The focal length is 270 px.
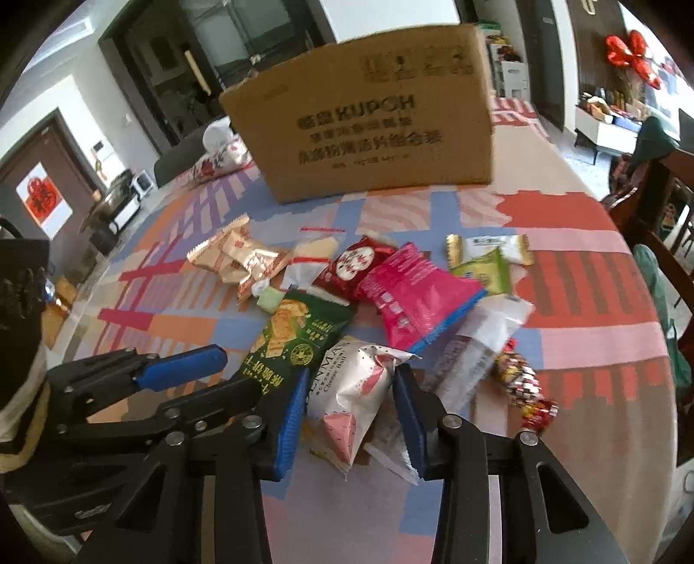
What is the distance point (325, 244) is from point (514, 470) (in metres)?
0.188

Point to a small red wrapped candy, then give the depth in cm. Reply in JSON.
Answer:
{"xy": [525, 386], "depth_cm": 9.2}

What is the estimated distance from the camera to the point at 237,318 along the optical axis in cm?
19.9

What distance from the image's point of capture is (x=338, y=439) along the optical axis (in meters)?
0.096

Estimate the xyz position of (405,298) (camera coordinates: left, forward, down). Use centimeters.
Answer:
(-2.7, 12.9, 0.0)

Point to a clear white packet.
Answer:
(486, 339)

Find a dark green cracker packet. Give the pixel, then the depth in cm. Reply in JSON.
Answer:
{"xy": [295, 339], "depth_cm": 15.2}

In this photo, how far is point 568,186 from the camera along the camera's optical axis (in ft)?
0.574

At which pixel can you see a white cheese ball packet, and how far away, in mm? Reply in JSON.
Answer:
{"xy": [356, 391], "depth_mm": 106}

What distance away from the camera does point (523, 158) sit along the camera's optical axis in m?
0.218

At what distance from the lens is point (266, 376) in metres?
0.143

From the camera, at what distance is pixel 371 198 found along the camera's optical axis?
0.786ft

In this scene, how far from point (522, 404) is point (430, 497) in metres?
0.059

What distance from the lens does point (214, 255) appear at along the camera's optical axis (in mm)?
198

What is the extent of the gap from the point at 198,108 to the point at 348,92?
3322 mm

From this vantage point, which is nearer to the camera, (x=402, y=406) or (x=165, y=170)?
(x=402, y=406)

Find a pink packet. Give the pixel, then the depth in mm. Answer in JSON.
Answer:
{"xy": [412, 300], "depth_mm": 128}

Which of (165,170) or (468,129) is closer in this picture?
(468,129)

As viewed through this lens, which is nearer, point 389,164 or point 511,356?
point 511,356

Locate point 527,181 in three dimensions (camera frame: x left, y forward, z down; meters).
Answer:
(-0.167, 0.195, -0.111)

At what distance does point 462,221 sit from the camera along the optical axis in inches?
7.38

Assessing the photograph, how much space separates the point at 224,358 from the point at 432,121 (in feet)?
0.738

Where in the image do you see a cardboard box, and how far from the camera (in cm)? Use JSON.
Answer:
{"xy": [369, 126], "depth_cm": 18.6}
